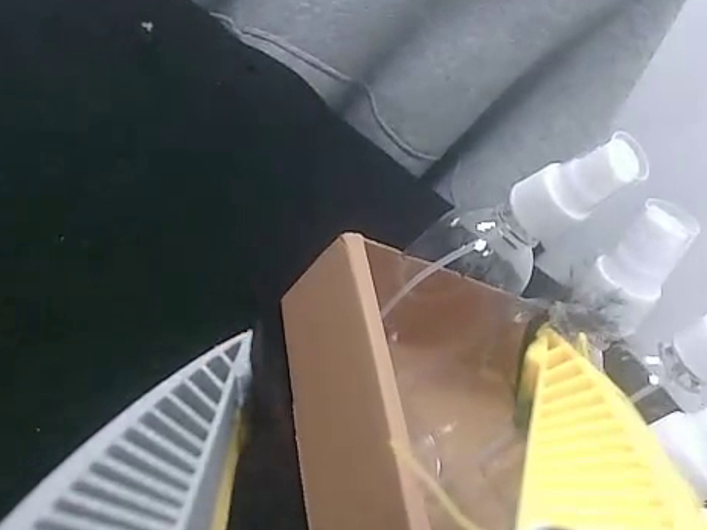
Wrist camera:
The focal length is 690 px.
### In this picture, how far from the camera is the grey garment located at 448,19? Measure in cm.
Roughly 62.5 cm.

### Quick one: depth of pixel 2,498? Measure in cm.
19.5 cm, roughly.

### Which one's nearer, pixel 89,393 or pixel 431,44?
Pixel 89,393 is nearer the lens.

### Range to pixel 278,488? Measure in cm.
Depth: 25.2 cm.

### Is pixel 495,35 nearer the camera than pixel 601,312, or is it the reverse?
That's pixel 601,312.

